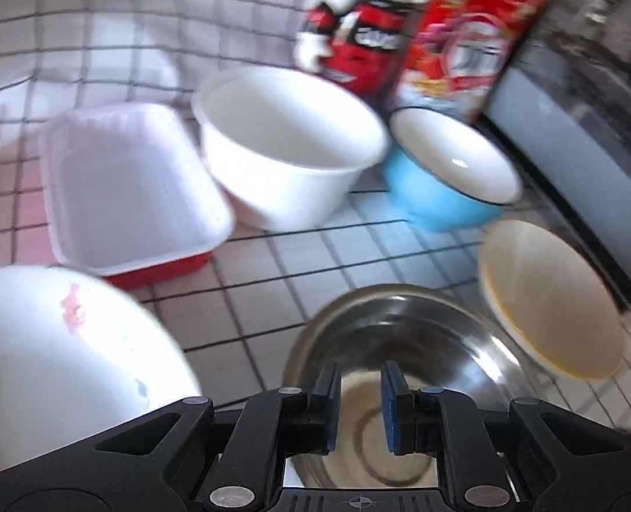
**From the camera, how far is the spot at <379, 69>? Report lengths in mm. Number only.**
399

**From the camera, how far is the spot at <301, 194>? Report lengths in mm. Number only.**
294

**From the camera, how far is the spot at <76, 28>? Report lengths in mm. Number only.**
301

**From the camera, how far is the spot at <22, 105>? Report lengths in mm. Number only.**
291

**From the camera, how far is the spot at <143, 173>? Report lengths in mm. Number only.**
330

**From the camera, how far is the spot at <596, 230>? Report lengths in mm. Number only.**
451

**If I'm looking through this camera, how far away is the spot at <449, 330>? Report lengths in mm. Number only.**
260

